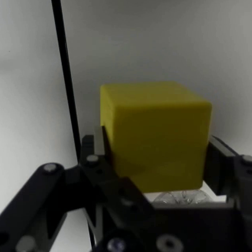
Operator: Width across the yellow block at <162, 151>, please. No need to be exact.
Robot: Roughly 0.05 m
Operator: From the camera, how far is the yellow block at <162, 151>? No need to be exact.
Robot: Roughly 0.14 m
